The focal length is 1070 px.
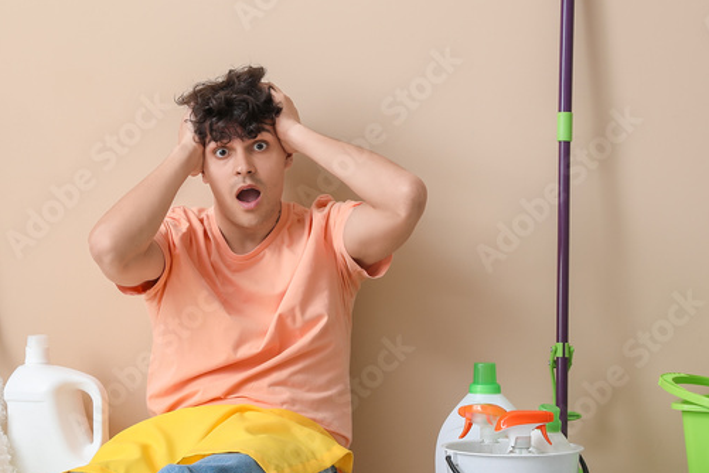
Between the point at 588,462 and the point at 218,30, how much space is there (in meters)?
1.04

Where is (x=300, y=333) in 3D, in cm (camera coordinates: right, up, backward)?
(-9, -16, -182)

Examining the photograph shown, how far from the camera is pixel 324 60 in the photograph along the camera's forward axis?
2.00 metres

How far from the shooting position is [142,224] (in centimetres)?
172

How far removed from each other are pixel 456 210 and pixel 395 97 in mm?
238

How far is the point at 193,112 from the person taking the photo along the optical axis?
1795 millimetres

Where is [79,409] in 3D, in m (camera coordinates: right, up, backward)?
(-0.50, -0.31, -1.91)

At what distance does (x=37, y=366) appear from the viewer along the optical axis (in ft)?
6.14

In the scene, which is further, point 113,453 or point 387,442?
point 387,442

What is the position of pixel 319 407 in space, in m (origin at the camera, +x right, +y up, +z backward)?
(-0.06, -0.28, -1.79)

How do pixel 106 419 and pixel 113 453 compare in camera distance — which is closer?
pixel 113 453

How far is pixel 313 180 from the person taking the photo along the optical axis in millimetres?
1987

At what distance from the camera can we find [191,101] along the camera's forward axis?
1.83 meters

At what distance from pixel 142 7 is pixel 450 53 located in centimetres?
58

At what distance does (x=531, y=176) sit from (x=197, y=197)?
24.4 inches

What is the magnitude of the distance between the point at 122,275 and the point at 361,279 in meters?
0.41

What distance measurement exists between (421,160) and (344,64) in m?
0.23

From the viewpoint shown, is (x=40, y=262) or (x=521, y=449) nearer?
(x=521, y=449)

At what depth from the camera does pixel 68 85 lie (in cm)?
196

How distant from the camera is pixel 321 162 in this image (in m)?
1.79

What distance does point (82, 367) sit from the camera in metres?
1.98
